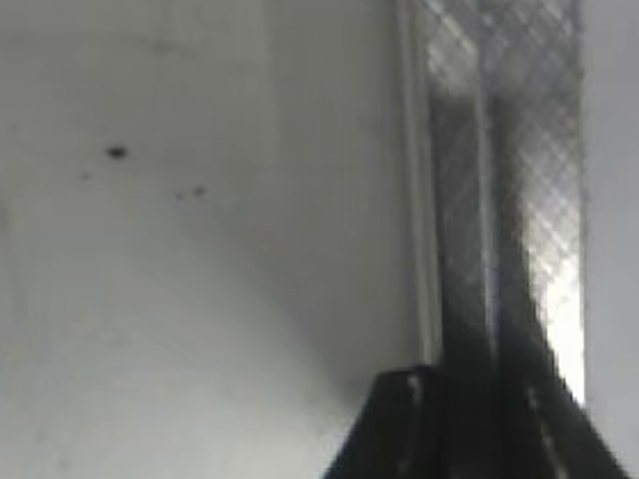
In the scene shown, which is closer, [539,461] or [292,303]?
[539,461]

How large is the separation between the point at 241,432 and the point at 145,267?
0.072 ft

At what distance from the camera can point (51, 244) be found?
11.7 cm

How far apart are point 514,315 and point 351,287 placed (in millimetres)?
17

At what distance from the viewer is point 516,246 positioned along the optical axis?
0.375ft

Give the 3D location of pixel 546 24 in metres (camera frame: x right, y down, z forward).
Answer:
(0.022, -0.021, 0.107)

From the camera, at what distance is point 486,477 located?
12.0 cm

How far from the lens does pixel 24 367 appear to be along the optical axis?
0.399 ft

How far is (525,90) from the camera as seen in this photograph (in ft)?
0.357

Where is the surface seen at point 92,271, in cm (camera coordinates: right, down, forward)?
(-2.3, 0.3, 11.9)

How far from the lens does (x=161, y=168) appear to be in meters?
0.115

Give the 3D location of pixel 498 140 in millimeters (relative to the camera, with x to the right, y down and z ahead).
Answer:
(18, -10, 110)

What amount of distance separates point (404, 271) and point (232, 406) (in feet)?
0.080

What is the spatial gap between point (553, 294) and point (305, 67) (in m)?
0.035

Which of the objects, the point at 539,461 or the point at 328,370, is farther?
the point at 328,370

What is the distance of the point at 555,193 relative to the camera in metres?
0.113

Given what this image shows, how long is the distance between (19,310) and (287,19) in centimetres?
4.0

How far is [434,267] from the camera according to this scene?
115mm

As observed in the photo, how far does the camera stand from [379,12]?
109 millimetres

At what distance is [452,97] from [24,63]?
4.1 cm
